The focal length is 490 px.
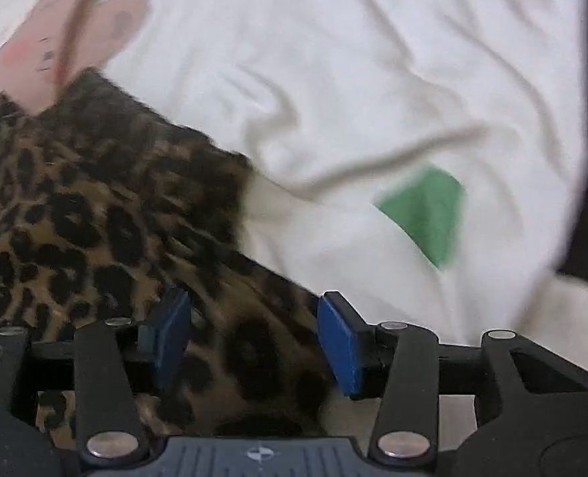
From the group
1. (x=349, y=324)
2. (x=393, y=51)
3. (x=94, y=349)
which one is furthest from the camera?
(x=393, y=51)

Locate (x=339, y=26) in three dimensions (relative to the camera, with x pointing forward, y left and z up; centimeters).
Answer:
(29.4, -3.0, 13.4)

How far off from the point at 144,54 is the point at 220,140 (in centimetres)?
12.1

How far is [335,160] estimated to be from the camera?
0.816 ft

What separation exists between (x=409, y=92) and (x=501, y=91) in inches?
1.99

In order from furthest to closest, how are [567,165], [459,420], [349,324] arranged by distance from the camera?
[567,165]
[459,420]
[349,324]

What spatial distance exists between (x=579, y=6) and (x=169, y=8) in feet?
0.985

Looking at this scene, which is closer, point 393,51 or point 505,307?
point 505,307

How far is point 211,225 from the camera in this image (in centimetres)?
23.0

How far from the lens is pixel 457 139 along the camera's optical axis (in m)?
0.234

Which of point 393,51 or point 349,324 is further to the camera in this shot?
point 393,51

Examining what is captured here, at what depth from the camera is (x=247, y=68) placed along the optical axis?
0.983 feet

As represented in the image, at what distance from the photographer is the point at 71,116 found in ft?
0.844

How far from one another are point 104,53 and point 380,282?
0.285 metres

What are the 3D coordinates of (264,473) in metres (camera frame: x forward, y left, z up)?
(0.056, 0.003, -0.029)

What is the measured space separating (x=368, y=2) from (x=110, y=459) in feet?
1.014

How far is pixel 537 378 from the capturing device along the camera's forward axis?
0.082 m

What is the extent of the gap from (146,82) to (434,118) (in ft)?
0.653

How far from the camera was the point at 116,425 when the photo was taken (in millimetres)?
62

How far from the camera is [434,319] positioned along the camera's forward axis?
0.670ft

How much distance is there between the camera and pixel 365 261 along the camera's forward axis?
0.225m

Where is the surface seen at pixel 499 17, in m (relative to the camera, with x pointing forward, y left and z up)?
(0.254, -0.124, 0.127)
